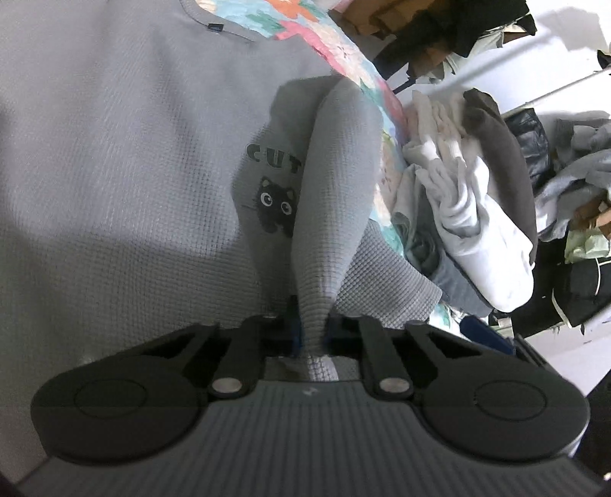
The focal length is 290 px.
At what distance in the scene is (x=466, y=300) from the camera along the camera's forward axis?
0.301 metres

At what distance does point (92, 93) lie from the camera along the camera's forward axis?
11.4 cm

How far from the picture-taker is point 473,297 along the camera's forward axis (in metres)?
0.307

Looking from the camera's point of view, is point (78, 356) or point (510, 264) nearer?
point (78, 356)

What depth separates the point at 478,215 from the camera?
28.8 cm

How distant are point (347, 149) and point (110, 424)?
178mm

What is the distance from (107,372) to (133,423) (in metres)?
0.020

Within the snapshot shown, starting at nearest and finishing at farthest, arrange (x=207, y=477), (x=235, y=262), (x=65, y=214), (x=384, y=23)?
1. (x=207, y=477)
2. (x=65, y=214)
3. (x=235, y=262)
4. (x=384, y=23)

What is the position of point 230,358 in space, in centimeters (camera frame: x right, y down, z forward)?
(-2.2, 3.1, 7.3)

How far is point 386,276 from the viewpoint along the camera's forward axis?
0.157 metres

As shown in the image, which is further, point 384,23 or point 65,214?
point 384,23

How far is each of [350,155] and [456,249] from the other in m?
0.197

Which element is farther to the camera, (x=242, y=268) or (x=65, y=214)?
(x=242, y=268)

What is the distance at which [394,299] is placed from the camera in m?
0.153

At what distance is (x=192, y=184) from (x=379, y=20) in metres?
0.802

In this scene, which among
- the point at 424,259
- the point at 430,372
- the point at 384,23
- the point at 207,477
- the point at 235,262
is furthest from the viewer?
the point at 384,23

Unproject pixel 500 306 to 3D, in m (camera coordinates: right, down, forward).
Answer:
(0.257, 0.081, 0.318)

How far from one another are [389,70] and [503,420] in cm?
91.4

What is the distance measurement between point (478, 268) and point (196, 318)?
11.92 inches

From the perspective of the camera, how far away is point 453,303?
0.296 meters

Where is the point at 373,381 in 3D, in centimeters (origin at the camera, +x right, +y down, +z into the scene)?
(1.6, 3.3, 6.4)

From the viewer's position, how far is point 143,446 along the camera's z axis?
0.127 ft

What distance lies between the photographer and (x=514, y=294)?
1.039ft
